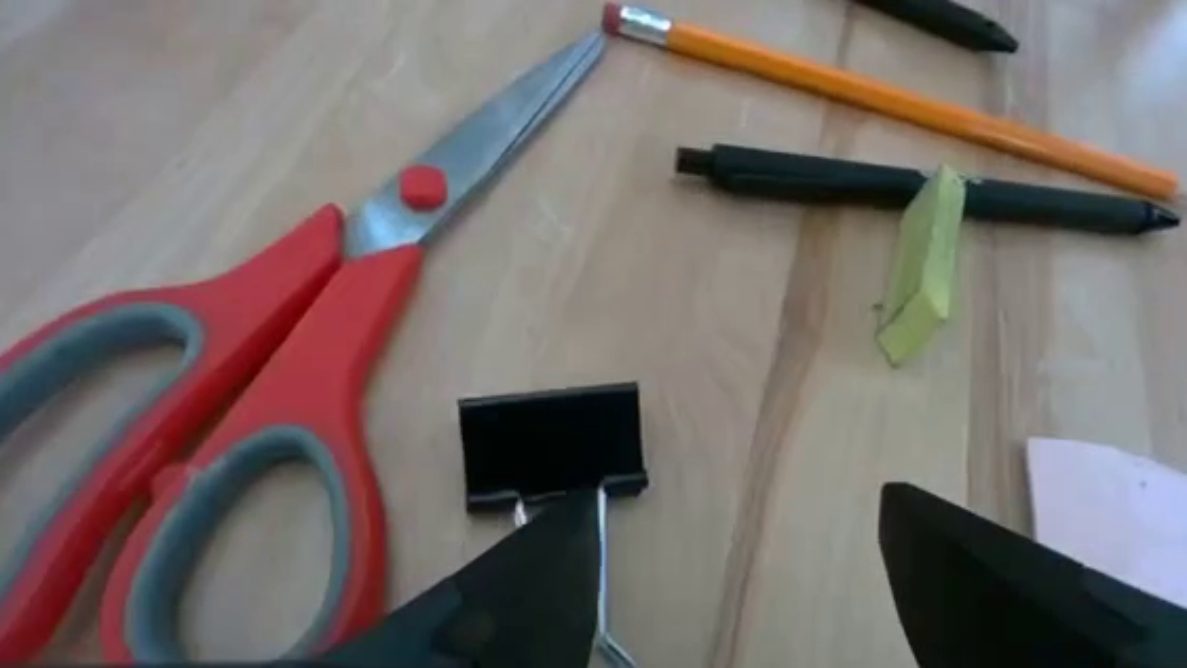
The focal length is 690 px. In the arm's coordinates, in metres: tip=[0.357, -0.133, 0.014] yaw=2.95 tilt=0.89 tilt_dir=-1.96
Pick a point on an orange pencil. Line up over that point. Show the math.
Orange pencil: at (900, 96)
Going straight down, the gripper lands at: (696, 548)
Error right in the picture ≈ 0.061 m
Error up in the picture ≈ 0.134 m
Picture right, in the arm's axes = (cos(yaw), sin(yaw)) = (cos(2.95), sin(2.95)) = (-0.982, 0.190)
Picture up, in the arm's axes = (-sin(yaw), cos(yaw)) = (-0.190, -0.982)
Move = error right × picture right + error up × picture up = 0.061 × (-0.982, 0.190) + 0.134 × (-0.190, -0.982) = (-0.085, -0.120) m
Target = tip + move = (0.357, -0.133) + (-0.085, -0.120) = (0.272, -0.253) m
Distance to move = √((-0.085)² + (-0.120)²) = 0.147 m
Lined up before moving (within 0.02 m)? 0.147 ≥ 0.02, so no
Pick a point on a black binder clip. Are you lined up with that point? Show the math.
Black binder clip: at (552, 449)
Going straight down, the gripper lands at: (696, 548)
Error right in the picture ≈ -0.029 m
Error up in the picture ≈ 0.015 m
Picture right, in the arm's axes = (cos(yaw), sin(yaw)) = (cos(2.95), sin(2.95)) = (-0.982, 0.190)
Picture up, in the arm's axes = (-sin(yaw), cos(yaw)) = (-0.190, -0.982)
Move = error right × picture right + error up × picture up = -0.029 × (-0.982, 0.190) + 0.015 × (-0.190, -0.982) = (0.026, -0.020) m
Target = tip + move = (0.357, -0.133) + (0.026, -0.020) = (0.383, -0.153) m
Distance to move = √(0.026² + (-0.020)²) = 0.033 m
Lined up (within 0.02 m)? 0.033 ≥ 0.02, so no
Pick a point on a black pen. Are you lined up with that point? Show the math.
Black pen: at (837, 180)
Going straight down, the gripper lands at: (696, 548)
Error right in the picture ≈ 0.036 m
Error up in the picture ≈ 0.095 m
Picture right, in the arm's axes = (cos(yaw), sin(yaw)) = (cos(2.95), sin(2.95)) = (-0.982, 0.190)
Picture up, in the arm's axes = (-sin(yaw), cos(yaw)) = (-0.190, -0.982)
Move = error right × picture right + error up × picture up = 0.036 × (-0.982, 0.190) + 0.095 × (-0.190, -0.982) = (-0.053, -0.086) m
Target = tip + move = (0.357, -0.133) + (-0.053, -0.086) = (0.304, -0.219) m
Distance to move = √((-0.053)² + (-0.086)²) = 0.101 m
Lined up (within 0.02 m)? 0.101 ≥ 0.02, so no
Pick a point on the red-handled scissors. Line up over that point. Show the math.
Red-handled scissors: at (227, 402)
Going straight down, the gripper lands at: (696, 548)
Error right in the picture ≈ -0.089 m
Error up in the picture ≈ 0.021 m
Picture right, in the arm's axes = (cos(yaw), sin(yaw)) = (cos(2.95), sin(2.95)) = (-0.982, 0.190)
Picture up, in the arm's axes = (-sin(yaw), cos(yaw)) = (-0.190, -0.982)
Move = error right × picture right + error up × picture up = -0.089 × (-0.982, 0.190) + 0.021 × (-0.190, -0.982) = (0.083, -0.038) m
Target = tip + move = (0.357, -0.133) + (0.083, -0.038) = (0.440, -0.171) m
Distance to move = √(0.083² + (-0.038)²) = 0.091 m
Lined up before moving (within 0.02 m)? 0.091 ≥ 0.02, so no
